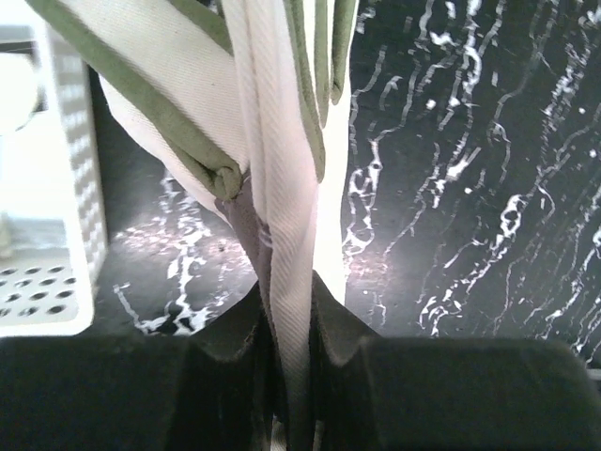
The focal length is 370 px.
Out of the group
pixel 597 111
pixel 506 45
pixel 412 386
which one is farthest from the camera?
pixel 597 111

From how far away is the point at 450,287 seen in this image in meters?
0.375

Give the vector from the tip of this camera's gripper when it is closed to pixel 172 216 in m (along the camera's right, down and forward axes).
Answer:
(-0.093, -0.028, 0.135)

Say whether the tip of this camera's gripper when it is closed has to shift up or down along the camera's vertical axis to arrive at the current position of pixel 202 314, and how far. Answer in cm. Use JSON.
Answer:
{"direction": "down", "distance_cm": 5.6}

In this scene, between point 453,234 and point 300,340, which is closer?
point 300,340

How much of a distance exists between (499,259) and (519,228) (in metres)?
0.037

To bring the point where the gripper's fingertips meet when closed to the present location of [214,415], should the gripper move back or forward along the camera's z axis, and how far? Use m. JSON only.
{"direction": "back", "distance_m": 0.108}

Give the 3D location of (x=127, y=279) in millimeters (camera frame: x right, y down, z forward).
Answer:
(-134, 41, 295)

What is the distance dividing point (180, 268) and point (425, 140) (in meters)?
0.230

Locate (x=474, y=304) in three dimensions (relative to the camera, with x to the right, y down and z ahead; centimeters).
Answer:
(19.5, 8.2, 39.2)

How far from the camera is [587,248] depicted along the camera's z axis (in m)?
0.399

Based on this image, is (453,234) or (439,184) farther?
(453,234)

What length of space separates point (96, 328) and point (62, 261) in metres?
0.072

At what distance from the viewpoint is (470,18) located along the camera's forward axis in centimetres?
28.0

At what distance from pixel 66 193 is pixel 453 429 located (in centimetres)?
20.9

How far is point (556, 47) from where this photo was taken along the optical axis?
0.304 m

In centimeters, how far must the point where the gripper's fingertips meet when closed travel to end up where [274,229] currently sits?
6.8

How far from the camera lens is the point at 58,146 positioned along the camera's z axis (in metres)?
0.185

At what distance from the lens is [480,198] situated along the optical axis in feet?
1.125

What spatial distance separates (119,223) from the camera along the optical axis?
0.278 metres

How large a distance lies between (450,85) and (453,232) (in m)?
0.134

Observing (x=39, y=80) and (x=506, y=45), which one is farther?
(x=506, y=45)

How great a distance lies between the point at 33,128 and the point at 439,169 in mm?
312

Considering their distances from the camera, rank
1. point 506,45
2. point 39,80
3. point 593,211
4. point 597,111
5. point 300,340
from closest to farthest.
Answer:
point 300,340
point 39,80
point 506,45
point 597,111
point 593,211

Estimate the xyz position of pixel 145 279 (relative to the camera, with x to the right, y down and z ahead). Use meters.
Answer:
(-0.121, 0.041, 0.299)

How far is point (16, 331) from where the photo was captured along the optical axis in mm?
205

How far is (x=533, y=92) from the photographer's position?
31.5 centimetres
